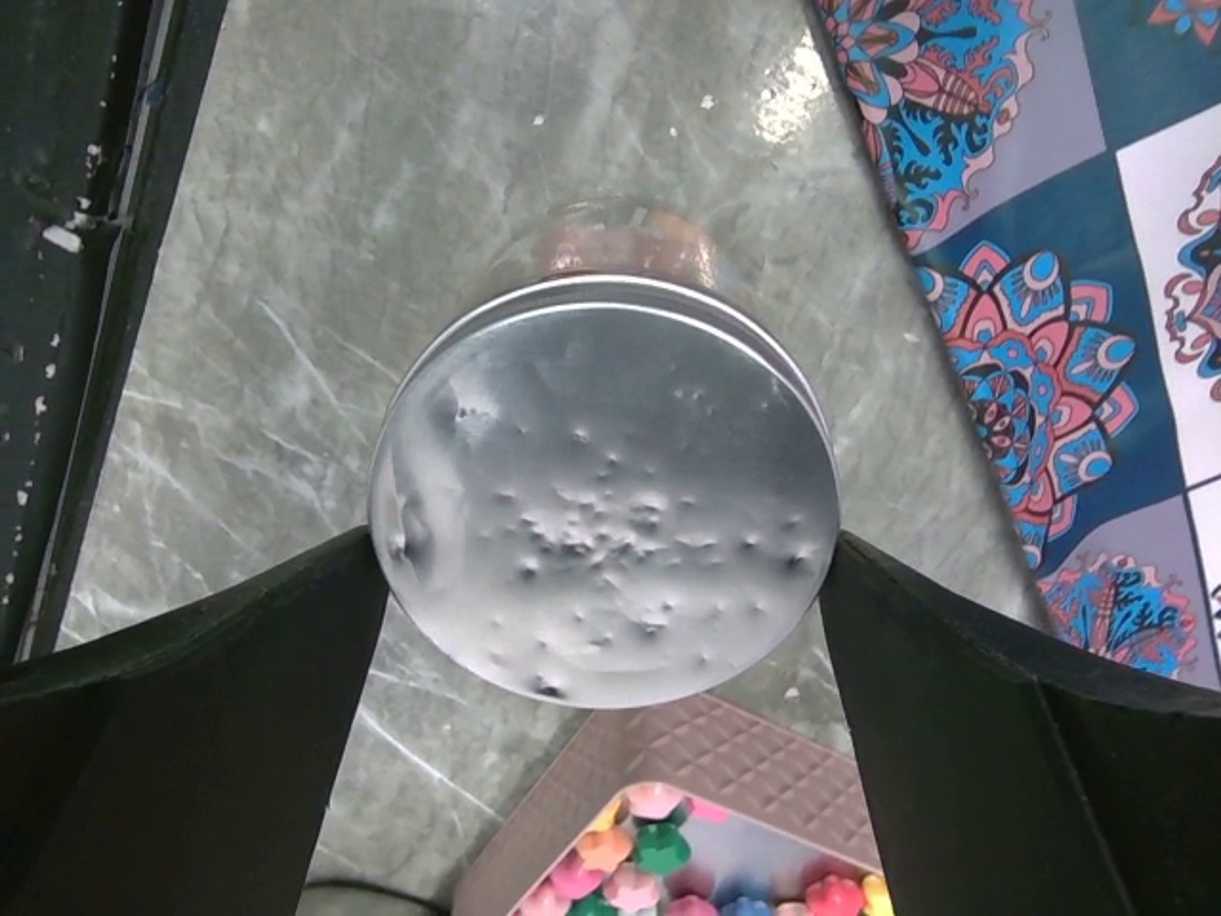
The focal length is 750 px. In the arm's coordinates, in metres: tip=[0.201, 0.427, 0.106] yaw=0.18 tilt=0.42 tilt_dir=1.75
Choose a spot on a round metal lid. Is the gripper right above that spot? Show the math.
Round metal lid: at (603, 506)
Going straight down, the gripper lands at: (598, 547)
Error right in the picture ≈ 0.002 m
Error up in the picture ≈ 0.016 m
Picture right, in the arm's axes = (cos(yaw), sin(yaw)) = (cos(0.18), sin(0.18)) = (0.984, 0.179)
Picture up, in the arm's axes = (-sin(yaw), cos(yaw)) = (-0.179, 0.984)
Move = error right × picture right + error up × picture up = 0.002 × (0.984, 0.179) + 0.016 × (-0.179, 0.984) = (-0.001, 0.016) m
Goal = tip + move = (0.201, 0.427) + (-0.001, 0.016) = (0.200, 0.443) m
Distance to move = √((-0.001)² + 0.016²) = 0.016 m
Lined up (within 0.02 m)? 0.016 < 0.02, so yes
